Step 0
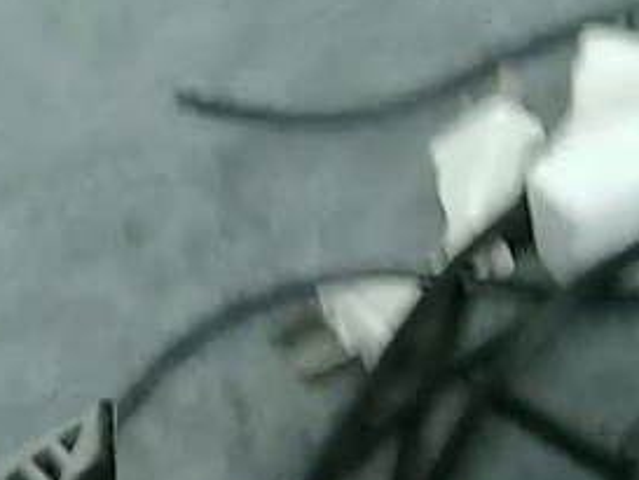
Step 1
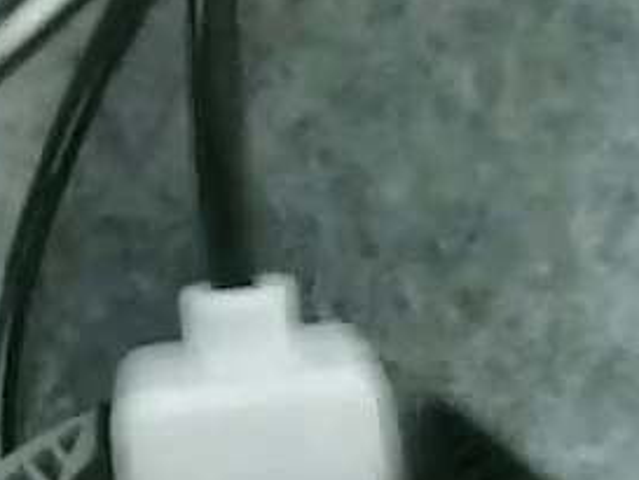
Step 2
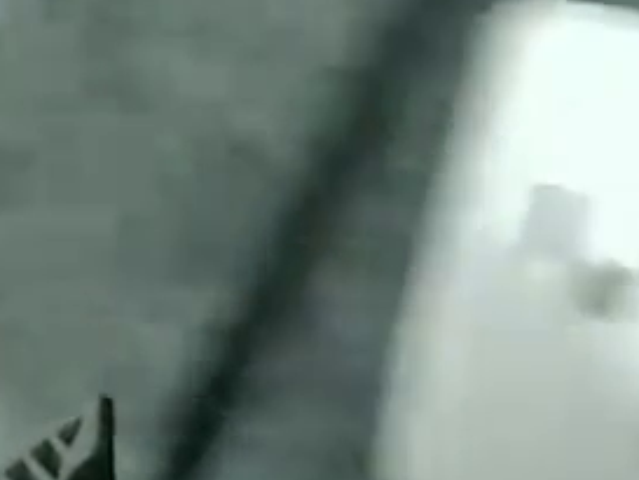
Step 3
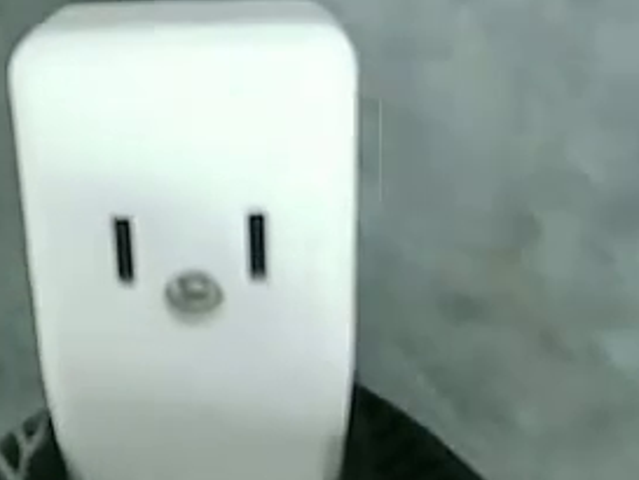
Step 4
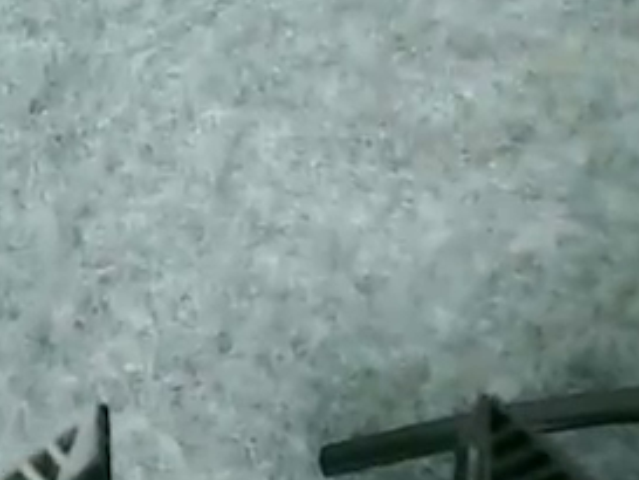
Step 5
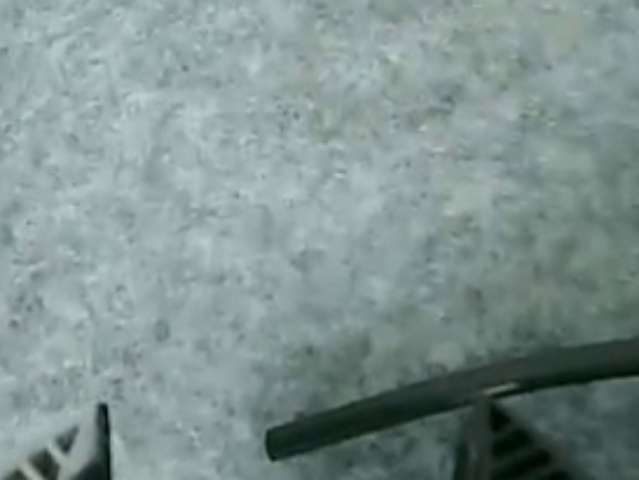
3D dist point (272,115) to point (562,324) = 6.1 centimeters
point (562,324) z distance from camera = 16.5 centimeters
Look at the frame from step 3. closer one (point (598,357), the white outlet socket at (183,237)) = the white outlet socket at (183,237)
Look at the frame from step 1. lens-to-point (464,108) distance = 12.2 centimeters
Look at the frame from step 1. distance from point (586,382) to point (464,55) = 4.4 centimeters
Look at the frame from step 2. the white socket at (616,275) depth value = 10.4 centimeters
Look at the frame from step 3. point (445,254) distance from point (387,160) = 1.3 centimeters
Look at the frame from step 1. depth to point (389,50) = 11.9 centimeters
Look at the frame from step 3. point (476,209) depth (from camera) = 11.6 centimeters
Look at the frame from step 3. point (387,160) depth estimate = 11.3 centimeters
